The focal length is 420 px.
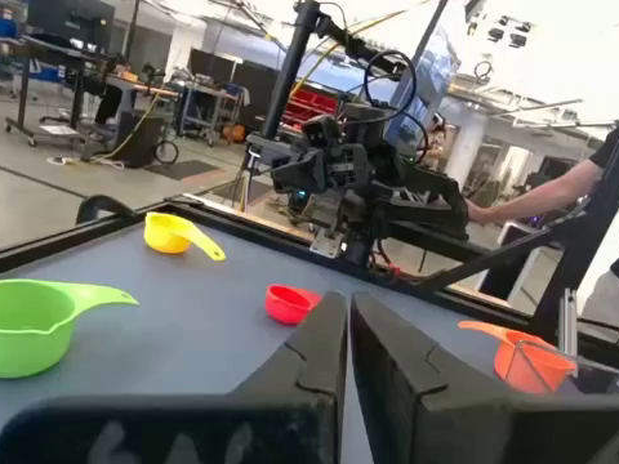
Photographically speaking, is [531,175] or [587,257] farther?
[531,175]

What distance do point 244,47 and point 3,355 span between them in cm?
514.6

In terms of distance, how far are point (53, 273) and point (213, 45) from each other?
5025 mm

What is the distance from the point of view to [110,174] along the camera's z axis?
13.323 ft

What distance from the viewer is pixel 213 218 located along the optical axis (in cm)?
79.8

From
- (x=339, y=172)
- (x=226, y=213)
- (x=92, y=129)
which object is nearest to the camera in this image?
(x=339, y=172)

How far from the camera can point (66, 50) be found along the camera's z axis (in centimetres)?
410.7

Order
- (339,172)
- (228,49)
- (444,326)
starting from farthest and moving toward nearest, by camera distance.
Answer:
(228,49)
(444,326)
(339,172)

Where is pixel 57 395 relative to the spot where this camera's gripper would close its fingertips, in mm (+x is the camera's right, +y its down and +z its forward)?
(-202, 104, 205)

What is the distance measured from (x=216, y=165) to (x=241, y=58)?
4.365ft

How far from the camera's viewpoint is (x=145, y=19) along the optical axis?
466.9 centimetres

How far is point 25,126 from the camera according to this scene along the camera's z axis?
434.7cm

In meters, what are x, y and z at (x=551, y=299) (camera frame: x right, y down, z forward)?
(0.425, 0.120, 0.728)

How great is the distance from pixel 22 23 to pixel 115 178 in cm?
170.5

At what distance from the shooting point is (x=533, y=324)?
2.446 ft

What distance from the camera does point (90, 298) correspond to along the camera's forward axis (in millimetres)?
360

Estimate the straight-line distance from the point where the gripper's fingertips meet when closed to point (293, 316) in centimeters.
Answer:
41.3

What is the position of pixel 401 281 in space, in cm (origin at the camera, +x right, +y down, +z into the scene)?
(16.8, 9.1, 76.1)

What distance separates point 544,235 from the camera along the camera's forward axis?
27.84 inches

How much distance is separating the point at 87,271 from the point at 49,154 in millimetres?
4344

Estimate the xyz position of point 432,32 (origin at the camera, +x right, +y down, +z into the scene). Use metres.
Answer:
(0.280, -0.454, 0.951)

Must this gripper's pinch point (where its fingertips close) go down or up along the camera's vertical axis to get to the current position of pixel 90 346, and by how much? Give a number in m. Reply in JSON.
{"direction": "down", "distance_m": 0.084}

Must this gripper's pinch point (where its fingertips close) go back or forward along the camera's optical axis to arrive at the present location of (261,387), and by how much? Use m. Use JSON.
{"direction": "back", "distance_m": 0.049}

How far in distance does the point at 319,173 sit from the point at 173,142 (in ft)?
15.99

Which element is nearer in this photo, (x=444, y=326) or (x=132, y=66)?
(x=444, y=326)

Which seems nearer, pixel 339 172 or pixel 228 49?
pixel 339 172

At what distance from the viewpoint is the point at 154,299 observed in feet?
1.59
